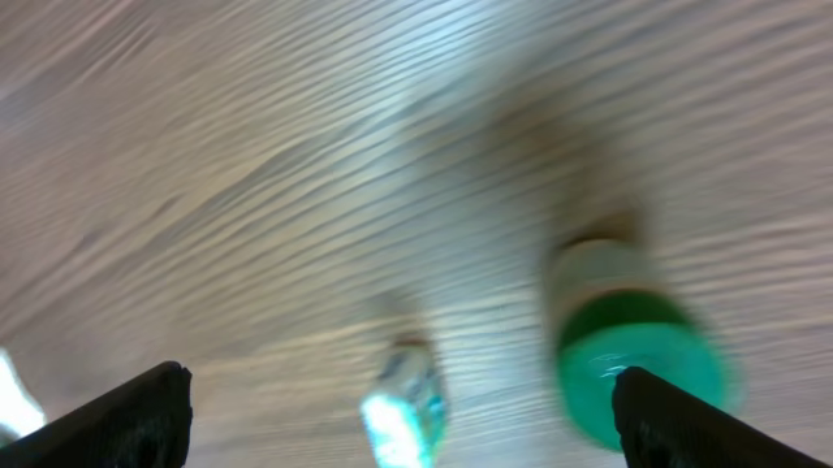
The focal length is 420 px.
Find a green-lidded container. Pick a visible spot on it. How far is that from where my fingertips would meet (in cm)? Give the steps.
Where the fingertips would meet: at (412, 386), depth ≈ 9.5 cm
Green-lidded container: at (622, 323), depth ≈ 15.9 cm
Forward = object depth − fingertip depth = 15.9 − 9.5 = 6.4 cm
Right of the fingertips ≈ 7.9 cm
Down from the fingertips ≈ 0.0 cm
Straight-line distance = √(forward² + right² + down²) = √(6.4² + 7.9² + 0.0²) = 10.2 cm
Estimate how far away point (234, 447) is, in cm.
34.5
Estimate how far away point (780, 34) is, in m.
0.18
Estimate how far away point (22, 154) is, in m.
0.27
